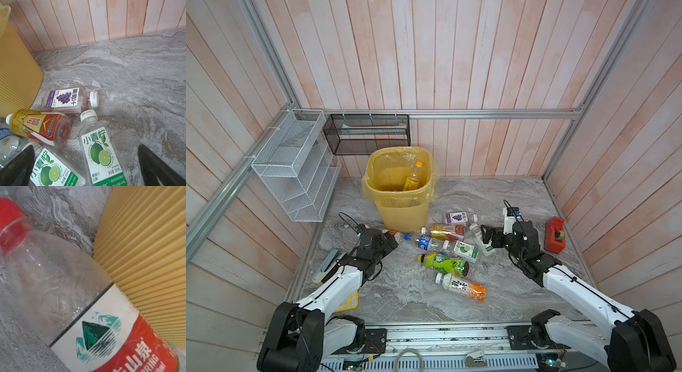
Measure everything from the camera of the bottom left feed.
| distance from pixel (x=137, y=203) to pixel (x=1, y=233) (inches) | 3.5 |
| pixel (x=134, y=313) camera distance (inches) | 4.7 |
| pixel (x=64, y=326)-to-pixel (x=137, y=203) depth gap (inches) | 1.2 |
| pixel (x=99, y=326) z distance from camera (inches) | 4.3 |
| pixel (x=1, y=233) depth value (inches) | 5.1 |
